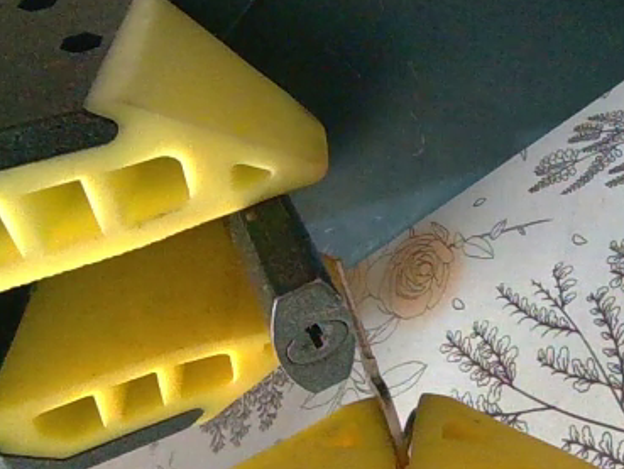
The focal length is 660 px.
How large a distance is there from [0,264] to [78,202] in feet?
0.042

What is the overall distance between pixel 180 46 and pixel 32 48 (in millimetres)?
21

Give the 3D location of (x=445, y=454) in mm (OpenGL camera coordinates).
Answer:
(15, -25, -76)

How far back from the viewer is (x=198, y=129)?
0.093 metres

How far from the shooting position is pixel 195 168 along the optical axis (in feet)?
0.315

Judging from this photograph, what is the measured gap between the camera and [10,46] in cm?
10.1

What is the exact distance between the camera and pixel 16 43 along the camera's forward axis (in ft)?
0.333

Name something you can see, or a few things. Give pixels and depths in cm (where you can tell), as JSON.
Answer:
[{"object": "key", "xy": [372, 378]}, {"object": "small dark padlock", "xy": [313, 331], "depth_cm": 10.4}]

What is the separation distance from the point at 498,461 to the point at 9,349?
0.296ft

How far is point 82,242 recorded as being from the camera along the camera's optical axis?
0.097 metres

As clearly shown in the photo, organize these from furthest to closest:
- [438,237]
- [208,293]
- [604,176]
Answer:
[438,237] > [604,176] > [208,293]

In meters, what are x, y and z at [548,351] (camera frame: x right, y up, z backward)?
(0.055, -0.027, -0.150)

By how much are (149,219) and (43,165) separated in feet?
0.055

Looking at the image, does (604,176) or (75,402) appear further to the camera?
(604,176)

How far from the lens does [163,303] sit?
0.129 meters

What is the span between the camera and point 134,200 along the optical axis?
9.8cm

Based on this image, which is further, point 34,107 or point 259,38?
point 259,38

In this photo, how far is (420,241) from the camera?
0.198 m
